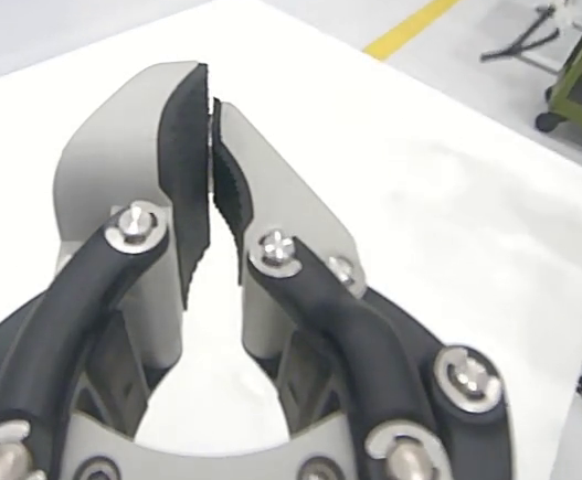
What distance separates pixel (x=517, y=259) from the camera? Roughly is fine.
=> 56 cm from the camera.
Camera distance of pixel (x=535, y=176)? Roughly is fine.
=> Roughly 66 cm.
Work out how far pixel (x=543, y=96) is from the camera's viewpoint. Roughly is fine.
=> It's 226 cm away.
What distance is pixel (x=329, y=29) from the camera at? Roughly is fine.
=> Around 213 cm.
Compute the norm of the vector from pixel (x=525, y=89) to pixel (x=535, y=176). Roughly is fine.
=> That's roughly 184 cm.
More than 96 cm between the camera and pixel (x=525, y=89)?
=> yes
